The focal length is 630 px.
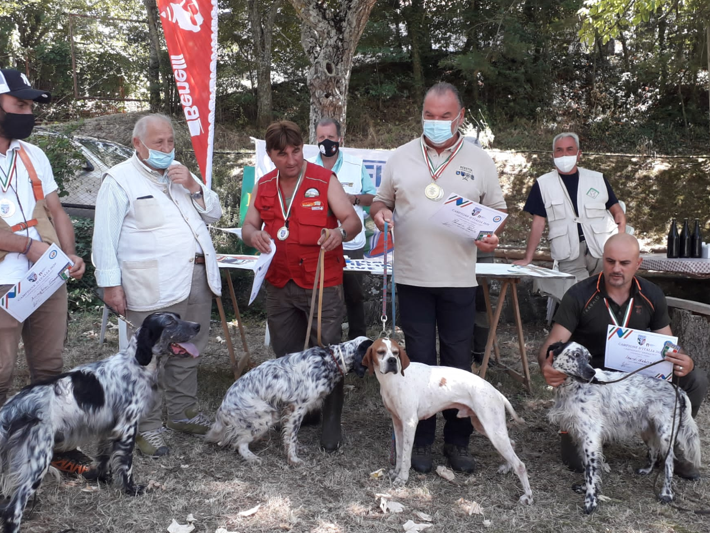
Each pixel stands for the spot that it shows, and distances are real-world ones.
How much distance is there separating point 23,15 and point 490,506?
22739 millimetres

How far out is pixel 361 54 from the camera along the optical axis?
665 inches

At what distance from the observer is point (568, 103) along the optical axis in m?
16.3

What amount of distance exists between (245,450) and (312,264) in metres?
1.21

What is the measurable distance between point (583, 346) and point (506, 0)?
1282 centimetres

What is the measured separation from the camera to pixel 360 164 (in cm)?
604

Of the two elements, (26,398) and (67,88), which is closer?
(26,398)

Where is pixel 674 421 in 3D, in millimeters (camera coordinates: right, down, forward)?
(1717, 829, 3341)

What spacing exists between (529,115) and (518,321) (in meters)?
12.2

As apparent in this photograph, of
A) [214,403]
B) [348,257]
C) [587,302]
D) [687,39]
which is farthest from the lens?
[687,39]

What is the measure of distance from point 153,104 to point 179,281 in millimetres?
15723

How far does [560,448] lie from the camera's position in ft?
13.4

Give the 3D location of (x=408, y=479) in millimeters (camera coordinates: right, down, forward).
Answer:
(305, 1210, 3598)

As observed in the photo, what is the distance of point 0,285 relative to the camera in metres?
3.07

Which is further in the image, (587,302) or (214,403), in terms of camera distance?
(214,403)

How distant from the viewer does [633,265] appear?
3.60 metres

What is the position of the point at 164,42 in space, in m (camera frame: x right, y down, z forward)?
(-5.93, -6.98, 20.05)

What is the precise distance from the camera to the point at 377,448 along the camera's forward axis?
13.4 ft

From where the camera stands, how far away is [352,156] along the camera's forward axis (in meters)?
6.21

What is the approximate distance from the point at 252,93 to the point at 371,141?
4.69 meters

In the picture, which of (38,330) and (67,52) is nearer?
(38,330)

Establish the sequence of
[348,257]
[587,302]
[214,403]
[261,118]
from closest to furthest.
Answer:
[587,302]
[214,403]
[348,257]
[261,118]

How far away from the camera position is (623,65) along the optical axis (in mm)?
16706
